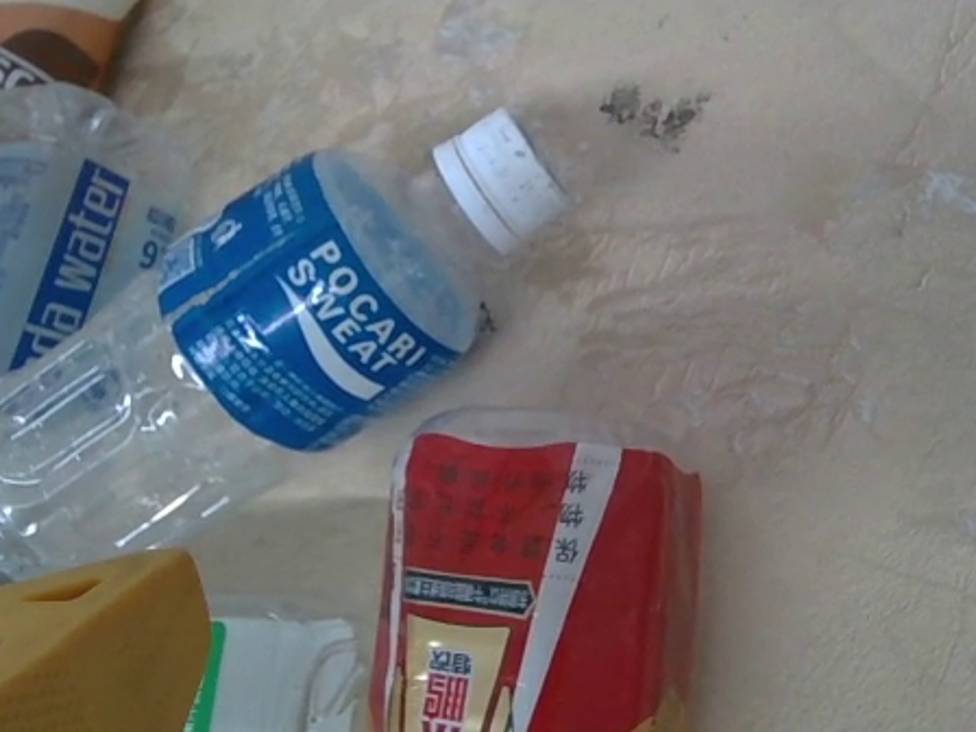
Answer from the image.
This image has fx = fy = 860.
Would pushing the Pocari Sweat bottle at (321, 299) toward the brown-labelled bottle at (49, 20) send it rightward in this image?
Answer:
no
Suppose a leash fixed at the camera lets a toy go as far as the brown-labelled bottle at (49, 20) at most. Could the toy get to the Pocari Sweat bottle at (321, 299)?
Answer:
yes
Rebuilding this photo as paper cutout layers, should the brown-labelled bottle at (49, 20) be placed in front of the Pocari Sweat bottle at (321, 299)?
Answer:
no
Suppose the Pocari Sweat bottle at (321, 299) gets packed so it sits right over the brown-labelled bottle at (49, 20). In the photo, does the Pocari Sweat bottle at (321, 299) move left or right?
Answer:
left
